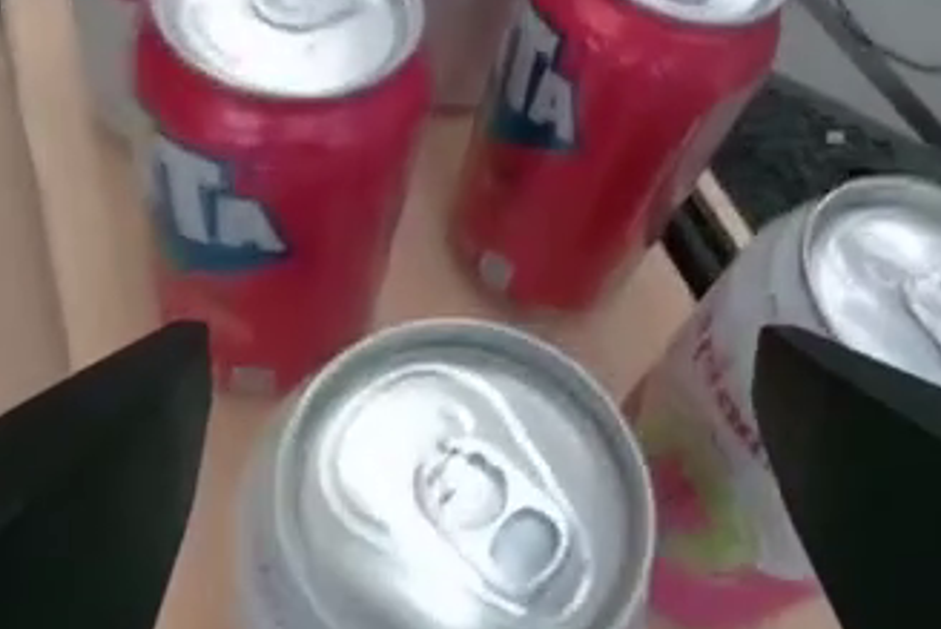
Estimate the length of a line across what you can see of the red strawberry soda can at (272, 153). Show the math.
Physical size ≈ 5.6 cm
Opposite edges: (142, 153), (414, 153)
Size in pixels = 414 - 142 = 272 px
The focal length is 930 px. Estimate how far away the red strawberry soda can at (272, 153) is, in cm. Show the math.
Depth = focal length * physical size / size in pixels = 930 * 5.6 / 272 = 19.1 cm
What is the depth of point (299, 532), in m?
0.126
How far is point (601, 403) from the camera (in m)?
0.134
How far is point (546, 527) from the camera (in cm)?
12.4
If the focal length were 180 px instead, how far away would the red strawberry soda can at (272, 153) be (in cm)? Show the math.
Depth = focal length * physical size / size in pixels = 180 * 5.6 / 272 = 3.7 cm
